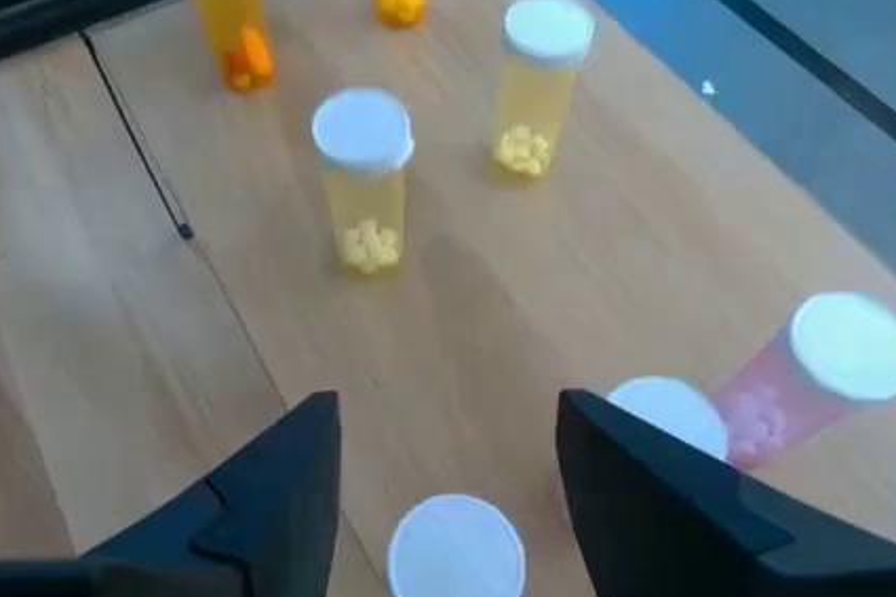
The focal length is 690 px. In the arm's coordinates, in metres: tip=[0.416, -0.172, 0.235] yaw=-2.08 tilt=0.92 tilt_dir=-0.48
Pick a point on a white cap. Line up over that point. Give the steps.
White cap: pixel (852, 342)
Going straight down, the gripper lands at: (445, 545)
Error right in the image ≈ 0.089 m
Error up in the image ≈ 0.030 m
Image right, in the arm's axes = (cos(yaw), sin(yaw)) = (cos(-2.08), sin(-2.08)) = (-0.487, -0.873)
Image up, in the arm's axes = (-sin(yaw), cos(yaw)) = (0.873, -0.487)
Move = error right * image right + error up * image up = 0.089 * (-0.487, -0.873) + 0.030 * (0.873, -0.487) = (-0.017, -0.092) m
Goal = tip + move = (0.416, -0.172) + (-0.017, -0.092) = (0.399, -0.264) m
Distance to move = sqrt((-0.017)^2 + (-0.092)^2) = 0.094 m
Lined up to begin with (within 0.02 m)? 0.094 >= 0.02, so no
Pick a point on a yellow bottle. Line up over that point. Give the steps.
Yellow bottle: pixel (361, 121)
Going straight down, the gripper lands at: (445, 545)
Error right in the image ≈ -0.021 m
Error up in the image ≈ 0.095 m
Image right, in the arm's axes = (cos(yaw), sin(yaw)) = (cos(-2.08), sin(-2.08)) = (-0.487, -0.873)
Image up, in the arm's axes = (-sin(yaw), cos(yaw)) = (0.873, -0.487)
Move = error right * image right + error up * image up = -0.021 * (-0.487, -0.873) + 0.095 * (0.873, -0.487) = (0.093, -0.028) m
Goal = tip + move = (0.416, -0.172) + (0.093, -0.028) = (0.509, -0.200) m
Distance to move = sqrt(0.093^2 + (-0.028)^2) = 0.097 m
Lined up to begin with (within 0.02 m)? 0.097 >= 0.02, so no
